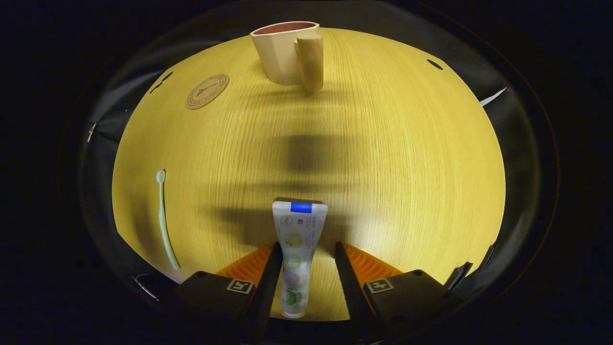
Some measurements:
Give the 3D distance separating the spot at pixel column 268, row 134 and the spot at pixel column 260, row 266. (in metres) Close to 0.144m.
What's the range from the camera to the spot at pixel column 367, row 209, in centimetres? 13.8cm, roughly.
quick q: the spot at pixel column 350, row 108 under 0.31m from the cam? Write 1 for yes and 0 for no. 1
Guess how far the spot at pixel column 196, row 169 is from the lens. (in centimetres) The camera is 15.9cm from the spot at pixel column 196, row 169.
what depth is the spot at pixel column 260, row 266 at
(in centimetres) Close to 8.9cm.
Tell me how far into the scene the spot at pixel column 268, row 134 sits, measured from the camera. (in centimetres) I'd say 16.1cm.
